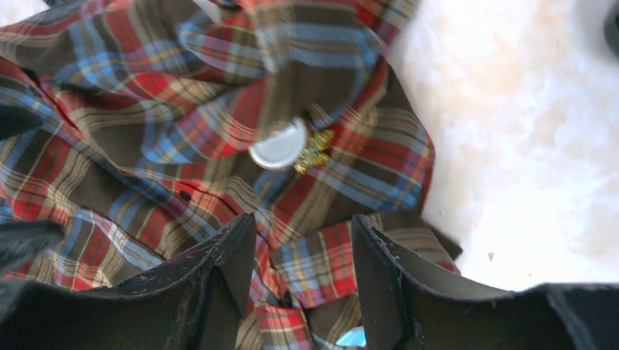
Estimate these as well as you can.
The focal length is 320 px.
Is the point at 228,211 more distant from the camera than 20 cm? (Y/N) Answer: Y
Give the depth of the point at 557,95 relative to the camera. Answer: 20.0 cm
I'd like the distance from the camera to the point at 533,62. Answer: 20.4 cm
